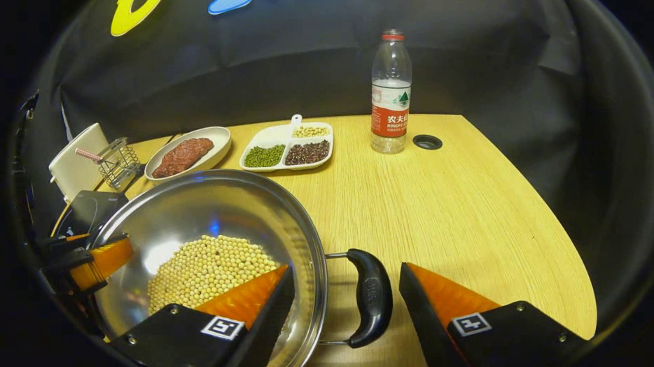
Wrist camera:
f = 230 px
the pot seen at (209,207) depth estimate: 9.3 in
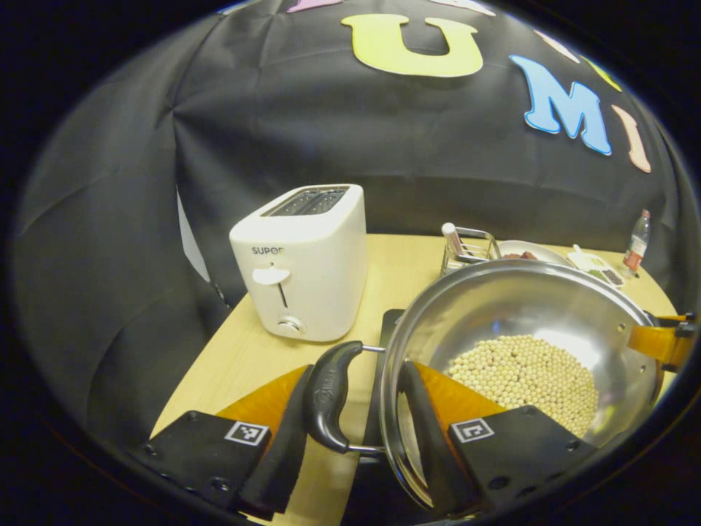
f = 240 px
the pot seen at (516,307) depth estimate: 8.2 in
